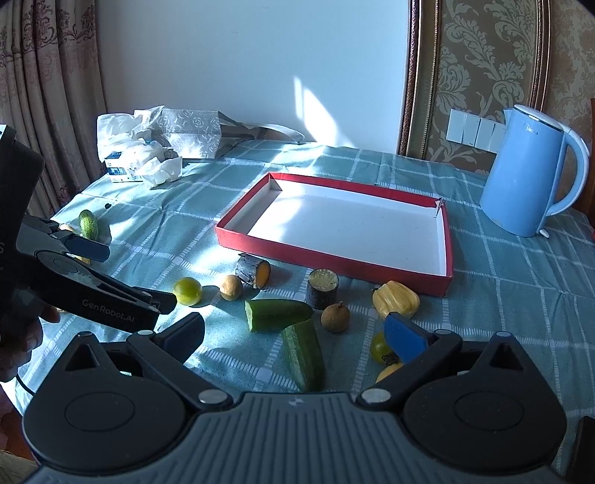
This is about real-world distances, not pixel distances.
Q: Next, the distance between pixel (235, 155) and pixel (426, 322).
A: 55.1 cm
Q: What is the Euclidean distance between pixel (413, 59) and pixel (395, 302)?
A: 59.7 cm
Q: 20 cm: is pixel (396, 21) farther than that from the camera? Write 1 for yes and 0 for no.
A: 1
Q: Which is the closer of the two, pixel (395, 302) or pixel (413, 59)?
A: pixel (395, 302)
